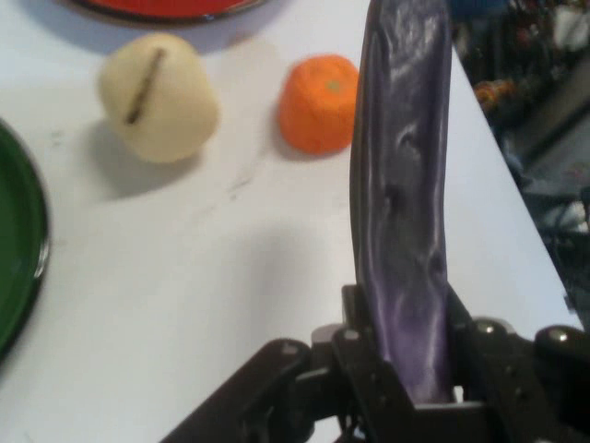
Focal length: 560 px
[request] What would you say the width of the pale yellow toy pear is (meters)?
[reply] 0.064 m
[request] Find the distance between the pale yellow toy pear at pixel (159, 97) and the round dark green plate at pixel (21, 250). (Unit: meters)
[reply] 0.123 m
